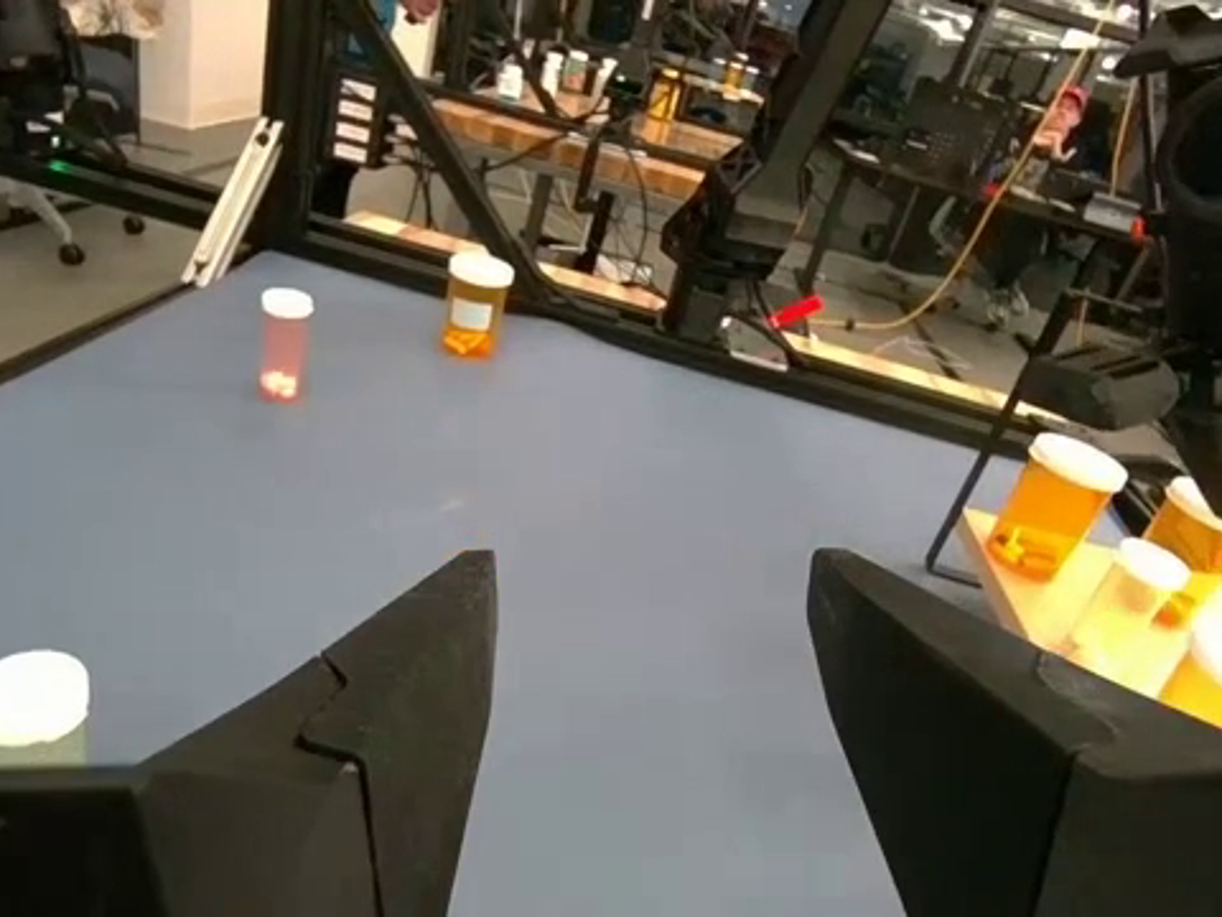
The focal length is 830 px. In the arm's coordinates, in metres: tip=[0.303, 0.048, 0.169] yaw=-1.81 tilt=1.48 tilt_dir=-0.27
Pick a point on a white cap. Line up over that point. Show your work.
White cap: at (26, 699)
Spot straight below the gripper: below the image
Error right in the image ≈ -0.129 m
Error up in the image ≈ 0.067 m
Image right, in the arm's axes = (cos(yaw), sin(yaw)) = (cos(-1.81), sin(-1.81)) = (-0.237, -0.972)
Image up, in the arm's axes = (-sin(yaw), cos(yaw)) = (0.972, -0.237)
Move = error right × image right + error up × image up = -0.129 × (-0.237, -0.972) + 0.067 × (0.972, -0.237) = (0.096, 0.110) m
New position = tip + move = (0.303, 0.048) + (0.096, 0.110) = (0.399, 0.158) m
Distance to move = √(0.096² + 0.110²) = 0.146 m
Lined up already (within 0.02 m)? 0.146 ≥ 0.02, so no
